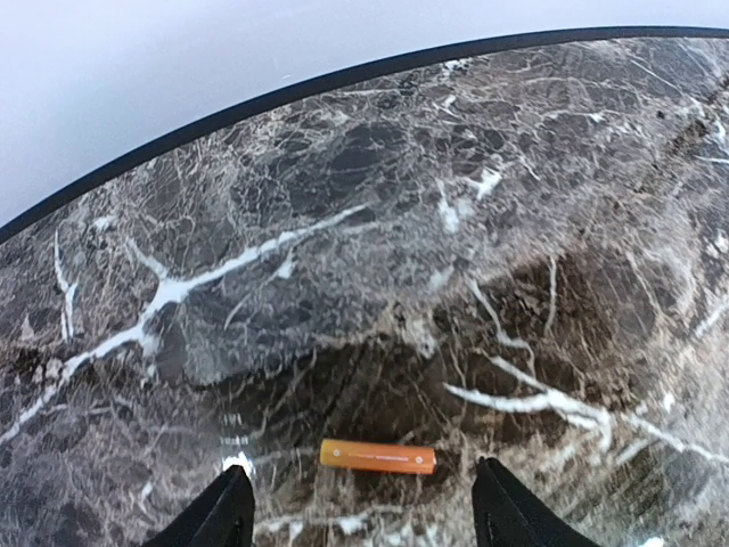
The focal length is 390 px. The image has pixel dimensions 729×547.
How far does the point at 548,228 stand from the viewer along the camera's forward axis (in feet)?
0.560

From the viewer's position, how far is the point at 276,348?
0.160 metres

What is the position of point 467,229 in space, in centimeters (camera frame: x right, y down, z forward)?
(5.1, -2.1, 17.3)

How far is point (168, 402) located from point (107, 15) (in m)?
0.193

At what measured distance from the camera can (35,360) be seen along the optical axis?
164mm

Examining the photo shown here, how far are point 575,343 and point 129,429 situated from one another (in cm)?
20.7

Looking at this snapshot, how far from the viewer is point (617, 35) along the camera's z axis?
0.226 meters

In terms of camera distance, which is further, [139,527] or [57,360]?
[57,360]

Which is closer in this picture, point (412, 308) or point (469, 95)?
point (412, 308)

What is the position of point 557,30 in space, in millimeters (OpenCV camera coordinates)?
(152, -183, 226)

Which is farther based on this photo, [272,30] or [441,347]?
[272,30]

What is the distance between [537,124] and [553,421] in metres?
0.154

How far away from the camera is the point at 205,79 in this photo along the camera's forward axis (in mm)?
203

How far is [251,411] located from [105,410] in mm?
78

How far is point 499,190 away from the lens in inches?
7.03

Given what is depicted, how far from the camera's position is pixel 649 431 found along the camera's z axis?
0.444ft

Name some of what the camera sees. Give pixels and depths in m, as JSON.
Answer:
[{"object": "orange battery", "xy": [377, 457], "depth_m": 0.140}]

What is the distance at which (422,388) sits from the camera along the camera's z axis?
5.97 inches
